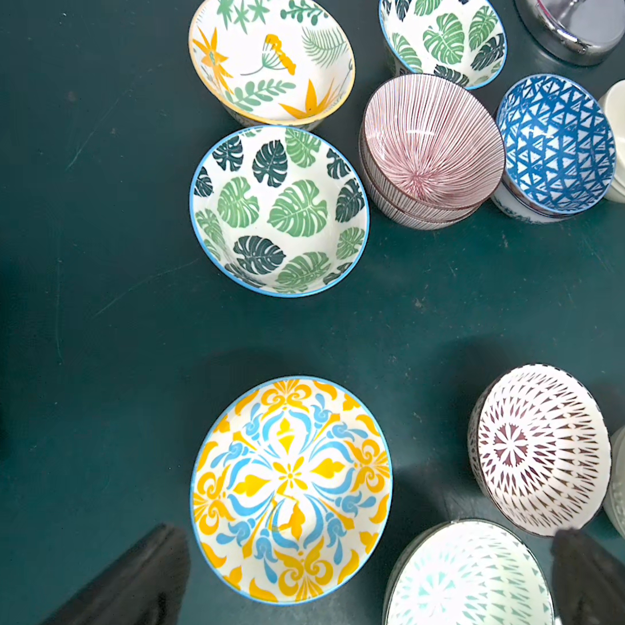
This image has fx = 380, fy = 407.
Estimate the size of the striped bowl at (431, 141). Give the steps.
Physical size ≈ 11.8 cm
Edges: (432, 75), (432, 229)
Size in the image = 229 - 75 = 154 px
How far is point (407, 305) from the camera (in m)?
0.332
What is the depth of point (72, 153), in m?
0.287
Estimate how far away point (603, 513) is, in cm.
34.1
